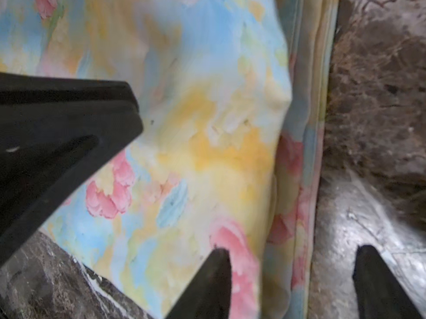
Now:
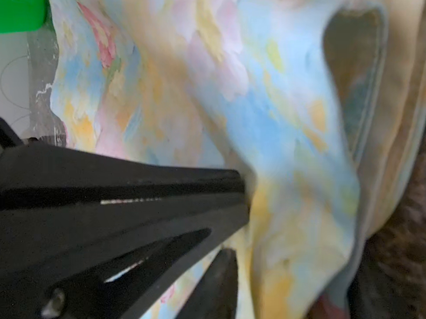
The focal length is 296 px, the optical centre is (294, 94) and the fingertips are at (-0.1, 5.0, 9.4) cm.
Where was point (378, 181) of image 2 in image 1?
[311, 59]
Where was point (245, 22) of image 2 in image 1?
out of view
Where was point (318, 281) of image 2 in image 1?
[278, 123]
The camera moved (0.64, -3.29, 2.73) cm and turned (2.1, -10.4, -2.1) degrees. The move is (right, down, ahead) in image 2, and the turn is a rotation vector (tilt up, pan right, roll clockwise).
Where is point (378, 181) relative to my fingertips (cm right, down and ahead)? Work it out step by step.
Same point in image 1: (311, 59)
Lens distortion: small
With the camera's turn undone = (311, 59) rotated by (-2.1, 10.4, 2.1) degrees = (367, 71)
Shift in y = 71 - 181 = -110 px
Pixels from centre = 71 - 94 = -23 px
Depth = (focal length * move down - pixels from centre * move ahead) / shift = (296 * (-3.29) - (-23) * 2.73) / (-110) = (-973.84 - (-62.79)) / (-110) = -911.05 / (-110) = 8.3 cm
Right of the camera = (x - centre x) * depth / focal length = (378 - 294) * 8.3 / 296 = 2.4 cm
Down from the camera = (y - centre y) * depth / focal length = (181 - 94) * 8.3 / 296 = 2.4 cm
Offset = (right, down, depth) - fingertips = (2.4, 2.4, 8.3) - (-0.1, 5.0, 9.4) = (2.5, -2.6, -1.1) cm
Between the fingers? no
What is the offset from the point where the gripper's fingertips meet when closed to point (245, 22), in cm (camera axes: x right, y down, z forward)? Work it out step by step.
Same point in image 1: out of view, so can't triangulate
Depth: about 9.0 cm
Right of the camera = (x - centre x) * depth / focal length = (245 - 294) * 9.0 / 296 = -1.5 cm
Down from the camera = (y - centre y) * depth / focal length = (22 - 94) * 9.0 / 296 = -2.2 cm
Offset = (right, down, depth) - fingertips = (-1.5, -2.2, 9.0) - (-0.1, 5.0, 9.4) = (-1.4, -7.2, -0.4) cm
Between the fingers? no
